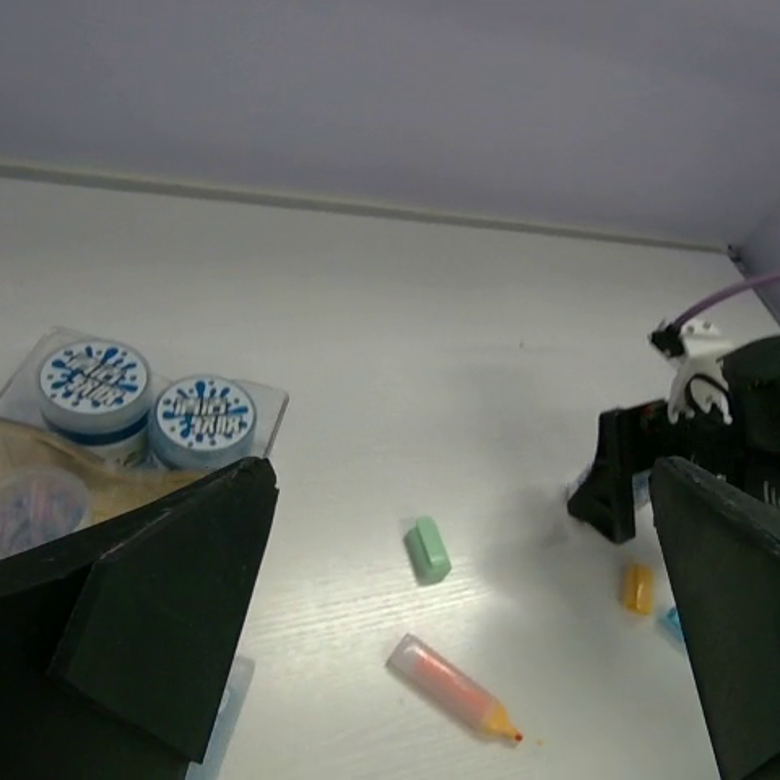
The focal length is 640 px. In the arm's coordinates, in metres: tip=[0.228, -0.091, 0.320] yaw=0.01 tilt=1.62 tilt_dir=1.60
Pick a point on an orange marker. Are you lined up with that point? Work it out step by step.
Orange marker: at (418, 662)
Going straight down, the gripper lands at: (286, 763)
Error right in the image ≈ 0.073 m
Error up in the image ≈ 0.064 m
Image right, in the arm's axes = (cos(yaw), sin(yaw)) = (cos(0.01), sin(0.01)) = (1.000, 0.010)
Image up, in the arm's axes = (-sin(yaw), cos(yaw)) = (-0.010, 1.000)
Move = error right · image right + error up · image up = 0.073 · (1.000, 0.010) + 0.064 · (-0.010, 1.000) = (0.072, 0.065) m
Goal = tip + move = (0.228, -0.091) + (0.072, 0.065) = (0.300, -0.026) m
Length of the move = √(0.072² + 0.065²) = 0.097 m
Lined up (within 0.02 m)? 0.097 ≥ 0.02, so no
